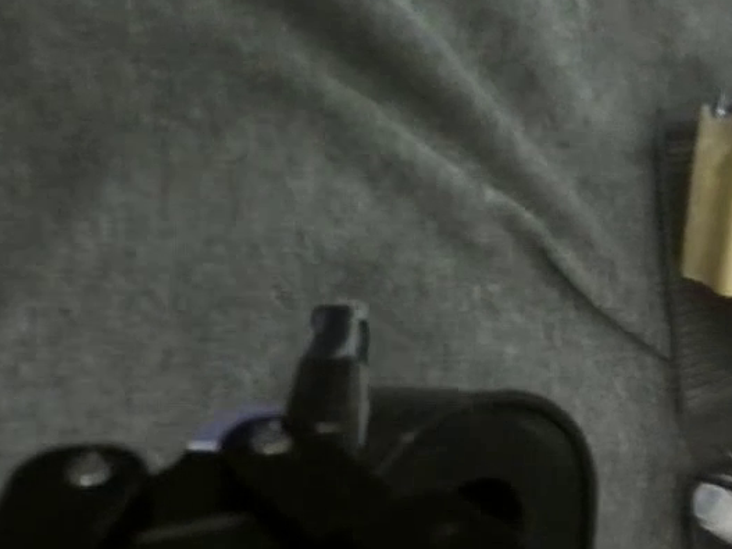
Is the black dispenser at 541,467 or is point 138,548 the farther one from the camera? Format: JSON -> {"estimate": "black dispenser at 541,467"}
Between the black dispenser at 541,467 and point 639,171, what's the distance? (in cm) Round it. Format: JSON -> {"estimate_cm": 12}
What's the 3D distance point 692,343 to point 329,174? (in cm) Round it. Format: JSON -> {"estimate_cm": 13}
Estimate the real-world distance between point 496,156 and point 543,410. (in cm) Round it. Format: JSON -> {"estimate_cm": 9}
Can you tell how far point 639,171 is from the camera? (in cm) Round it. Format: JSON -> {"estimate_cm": 29}
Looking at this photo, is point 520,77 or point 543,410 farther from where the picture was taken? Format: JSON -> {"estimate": "point 520,77"}
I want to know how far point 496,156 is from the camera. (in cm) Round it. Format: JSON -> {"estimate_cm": 27}
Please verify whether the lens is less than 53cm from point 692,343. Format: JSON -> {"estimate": true}
